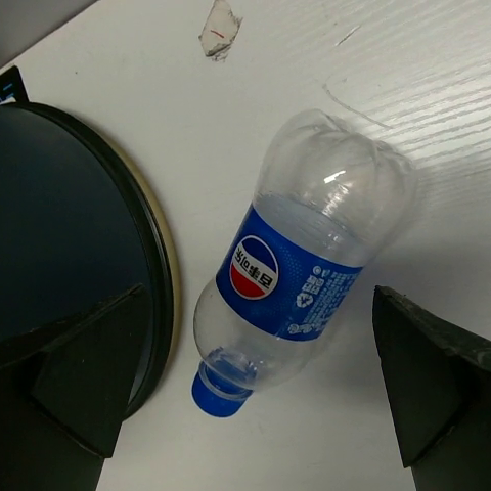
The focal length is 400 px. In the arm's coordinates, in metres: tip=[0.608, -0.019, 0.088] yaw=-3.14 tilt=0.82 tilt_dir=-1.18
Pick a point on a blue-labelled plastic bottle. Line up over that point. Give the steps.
Blue-labelled plastic bottle: pixel (297, 261)
Spot straight below the gripper: (268, 289)
Gap right in the image ≈ 0.011 m
Gap up in the image ≈ 0.013 m
Image right, in the arm's axes = (cos(yaw), sin(yaw)) = (cos(-3.14), sin(-3.14)) = (-1.000, -0.002)
Image up, in the arm's axes = (-sin(yaw), cos(yaw)) = (0.002, -1.000)
Move = gap right * image right + gap up * image up = 0.011 * (-1.000, -0.002) + 0.013 * (0.002, -1.000) = (-0.011, -0.013) m
Target = tip + move = (0.608, -0.019) + (-0.011, -0.013) = (0.597, -0.032) m
Length of the move = sqrt((-0.011)^2 + (-0.013)^2) = 0.017 m
Already lined up (within 0.02 m)? 0.017 < 0.02, so yes
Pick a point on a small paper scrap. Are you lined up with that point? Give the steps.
Small paper scrap: pixel (220, 26)
Spot straight below the gripper: (268, 289)
Gap right in the image ≈ -0.050 m
Gap up in the image ≈ 0.123 m
Image right, in the arm's axes = (cos(yaw), sin(yaw)) = (cos(-3.14), sin(-3.14)) = (-1.000, -0.002)
Image up, in the arm's axes = (-sin(yaw), cos(yaw)) = (0.002, -1.000)
Move = gap right * image right + gap up * image up = -0.050 * (-1.000, -0.002) + 0.123 * (0.002, -1.000) = (0.050, -0.123) m
Target = tip + move = (0.608, -0.019) + (0.050, -0.123) = (0.658, -0.142) m
Length of the move = sqrt(0.050^2 + (-0.123)^2) = 0.133 m
Lined up (within 0.02 m)? 0.133 >= 0.02, so no
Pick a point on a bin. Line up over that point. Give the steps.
Bin: pixel (36, 205)
Spot straight below the gripper: (268, 289)
Gap right in the image ≈ -0.107 m
Gap up in the image ≈ 0.032 m
Image right, in the arm's axes = (cos(yaw), sin(yaw)) = (cos(-3.14), sin(-3.14)) = (-1.000, -0.002)
Image up, in the arm's axes = (-sin(yaw), cos(yaw)) = (0.002, -1.000)
Move = gap right * image right + gap up * image up = -0.107 * (-1.000, -0.002) + 0.032 * (0.002, -1.000) = (0.107, -0.032) m
Target = tip + move = (0.608, -0.019) + (0.107, -0.032) = (0.715, -0.051) m
Length of the move = sqrt(0.107^2 + (-0.032)^2) = 0.112 m
Already lined up (within 0.02 m)? 0.112 >= 0.02, so no
